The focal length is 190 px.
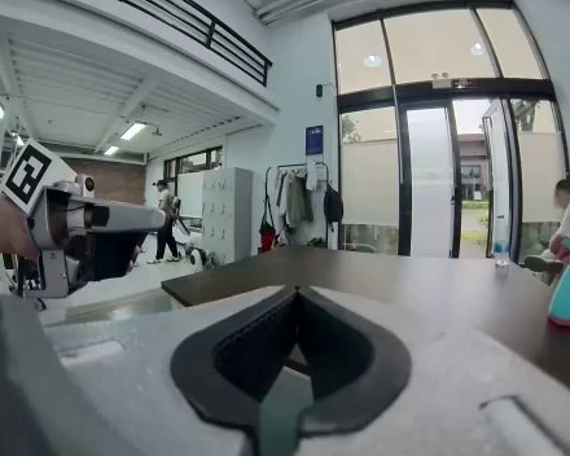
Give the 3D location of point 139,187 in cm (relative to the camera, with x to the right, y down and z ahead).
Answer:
(-458.2, -109.8, 533.5)

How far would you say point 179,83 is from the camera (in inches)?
65.41

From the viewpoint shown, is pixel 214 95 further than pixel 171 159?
No

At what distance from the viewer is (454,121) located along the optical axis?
1.819m

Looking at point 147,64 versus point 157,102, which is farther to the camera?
point 157,102

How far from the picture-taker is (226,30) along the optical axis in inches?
76.81

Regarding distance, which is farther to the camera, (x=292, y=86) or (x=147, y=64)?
(x=292, y=86)

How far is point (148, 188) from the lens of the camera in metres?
5.524

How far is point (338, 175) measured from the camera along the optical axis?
9.109ft

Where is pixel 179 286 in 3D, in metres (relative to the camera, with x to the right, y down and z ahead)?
(-0.327, 0.191, 0.583)

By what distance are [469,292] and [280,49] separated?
13.844ft

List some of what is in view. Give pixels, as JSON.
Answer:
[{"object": "spray bottle", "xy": [566, 285]}]

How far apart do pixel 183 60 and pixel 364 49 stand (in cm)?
277.6

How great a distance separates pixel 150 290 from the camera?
255.2cm

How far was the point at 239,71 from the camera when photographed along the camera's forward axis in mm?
2045

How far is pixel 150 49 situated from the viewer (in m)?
1.200

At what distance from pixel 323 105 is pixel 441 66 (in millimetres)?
1910

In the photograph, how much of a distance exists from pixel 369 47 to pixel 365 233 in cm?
305.9
